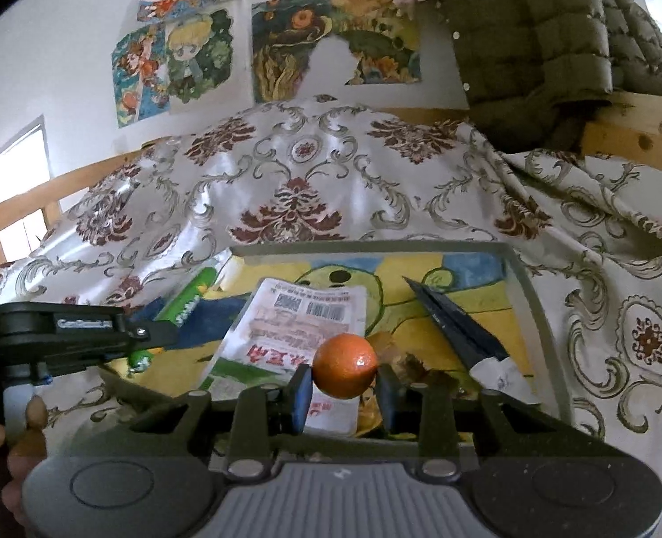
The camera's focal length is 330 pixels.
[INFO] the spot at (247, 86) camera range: 0.92m
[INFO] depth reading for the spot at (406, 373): 0.20m
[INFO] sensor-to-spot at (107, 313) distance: 0.14m
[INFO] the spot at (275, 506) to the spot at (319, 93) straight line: 1.06m
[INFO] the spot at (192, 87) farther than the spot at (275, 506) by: 0.88m
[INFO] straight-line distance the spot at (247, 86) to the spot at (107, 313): 1.00m
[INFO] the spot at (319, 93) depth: 0.93m
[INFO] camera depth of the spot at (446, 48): 0.83m
